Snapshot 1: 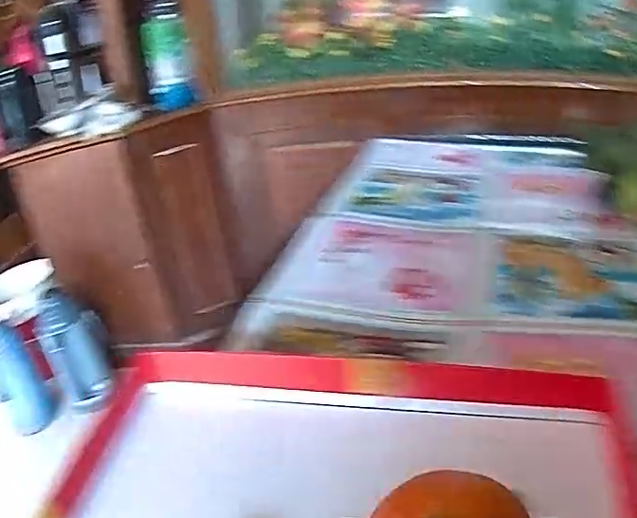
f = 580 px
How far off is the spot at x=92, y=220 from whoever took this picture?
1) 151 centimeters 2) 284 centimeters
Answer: 1
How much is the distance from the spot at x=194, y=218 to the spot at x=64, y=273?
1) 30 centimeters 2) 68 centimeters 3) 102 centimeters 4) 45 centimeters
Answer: 4
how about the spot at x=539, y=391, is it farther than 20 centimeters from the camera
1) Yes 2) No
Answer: 1
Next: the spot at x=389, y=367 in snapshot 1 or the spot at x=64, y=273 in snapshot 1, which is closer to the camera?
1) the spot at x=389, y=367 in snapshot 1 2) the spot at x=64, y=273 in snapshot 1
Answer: 1
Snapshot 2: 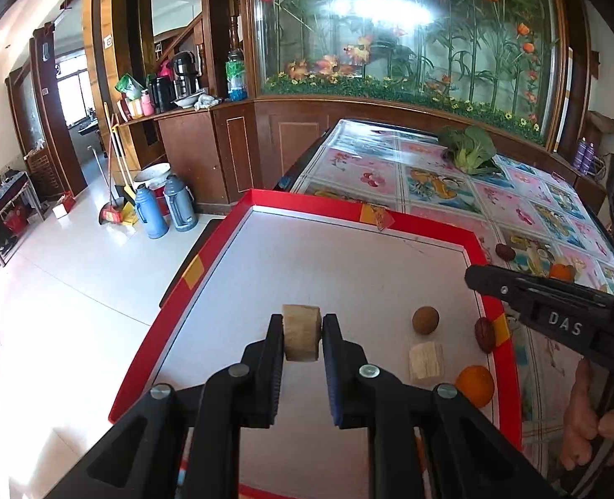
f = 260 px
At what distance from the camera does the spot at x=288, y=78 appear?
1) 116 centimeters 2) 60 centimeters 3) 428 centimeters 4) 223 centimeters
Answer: 1
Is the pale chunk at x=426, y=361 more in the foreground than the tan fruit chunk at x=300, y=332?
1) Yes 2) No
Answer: 2
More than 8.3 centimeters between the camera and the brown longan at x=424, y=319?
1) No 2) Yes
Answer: 2
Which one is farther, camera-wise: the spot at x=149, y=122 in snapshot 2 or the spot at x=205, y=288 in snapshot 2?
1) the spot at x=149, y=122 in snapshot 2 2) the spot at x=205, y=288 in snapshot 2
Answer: 1
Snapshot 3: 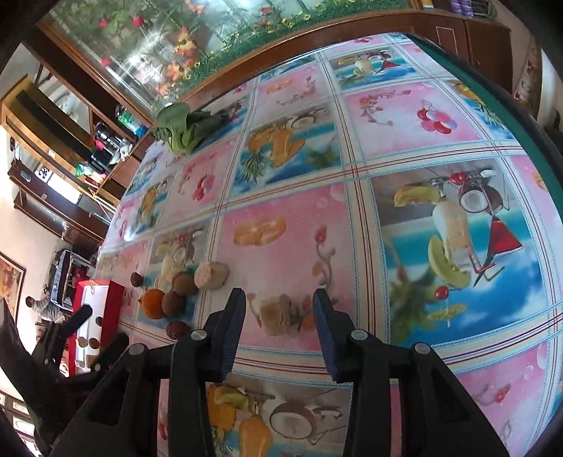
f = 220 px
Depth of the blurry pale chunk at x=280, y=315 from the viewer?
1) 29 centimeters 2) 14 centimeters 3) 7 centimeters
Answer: 2
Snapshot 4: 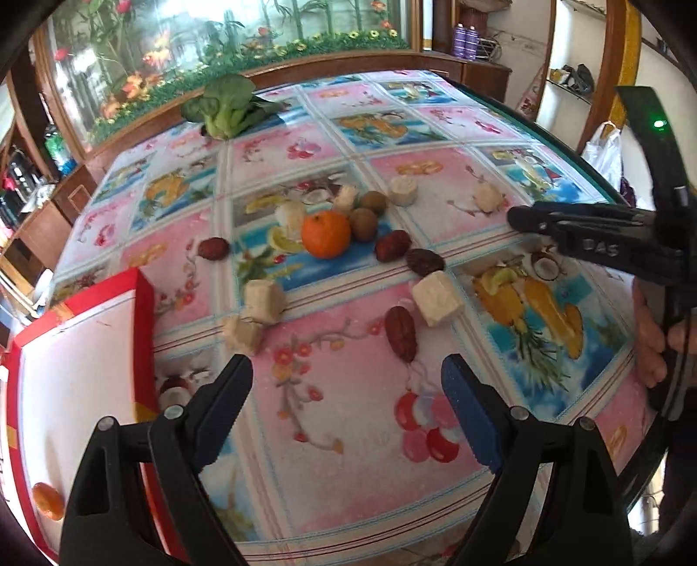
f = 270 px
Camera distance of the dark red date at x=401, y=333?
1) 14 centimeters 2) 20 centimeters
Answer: 1
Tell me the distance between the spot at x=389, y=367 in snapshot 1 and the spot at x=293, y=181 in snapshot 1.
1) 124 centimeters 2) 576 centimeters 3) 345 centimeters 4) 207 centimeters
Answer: 1
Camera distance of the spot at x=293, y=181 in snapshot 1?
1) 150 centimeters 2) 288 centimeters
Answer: 1
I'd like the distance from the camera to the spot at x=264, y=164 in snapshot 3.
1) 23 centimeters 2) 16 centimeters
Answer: 1
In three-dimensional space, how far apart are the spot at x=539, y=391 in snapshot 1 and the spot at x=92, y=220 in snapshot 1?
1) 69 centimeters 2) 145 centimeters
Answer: 2
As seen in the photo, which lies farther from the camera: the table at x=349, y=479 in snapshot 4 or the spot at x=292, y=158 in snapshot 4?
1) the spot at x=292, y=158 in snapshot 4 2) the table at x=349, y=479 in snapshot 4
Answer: 1
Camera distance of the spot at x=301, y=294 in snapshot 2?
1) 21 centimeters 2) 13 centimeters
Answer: 1
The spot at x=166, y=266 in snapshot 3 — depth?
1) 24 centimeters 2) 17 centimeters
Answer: 1
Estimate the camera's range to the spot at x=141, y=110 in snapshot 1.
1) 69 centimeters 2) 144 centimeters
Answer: 2
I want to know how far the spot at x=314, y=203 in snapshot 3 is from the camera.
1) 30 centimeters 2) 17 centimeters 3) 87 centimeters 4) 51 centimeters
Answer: 2
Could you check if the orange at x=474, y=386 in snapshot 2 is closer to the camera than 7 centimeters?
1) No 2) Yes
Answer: 1
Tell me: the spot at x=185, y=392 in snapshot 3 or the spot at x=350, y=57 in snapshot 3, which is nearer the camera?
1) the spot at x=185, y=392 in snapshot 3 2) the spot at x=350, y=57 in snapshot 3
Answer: 1
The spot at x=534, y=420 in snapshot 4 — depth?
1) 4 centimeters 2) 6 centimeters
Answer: 2
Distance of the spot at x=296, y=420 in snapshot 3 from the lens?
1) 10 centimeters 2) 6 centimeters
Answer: 1
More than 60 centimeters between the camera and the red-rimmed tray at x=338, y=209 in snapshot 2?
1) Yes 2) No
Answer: 2
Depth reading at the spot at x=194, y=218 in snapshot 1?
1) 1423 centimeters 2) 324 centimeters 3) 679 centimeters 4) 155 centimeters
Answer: 4
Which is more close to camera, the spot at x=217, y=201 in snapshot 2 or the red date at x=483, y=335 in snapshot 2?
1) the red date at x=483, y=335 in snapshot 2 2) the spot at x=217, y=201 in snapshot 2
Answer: 1
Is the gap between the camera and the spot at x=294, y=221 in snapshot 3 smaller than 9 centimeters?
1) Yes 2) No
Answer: 2
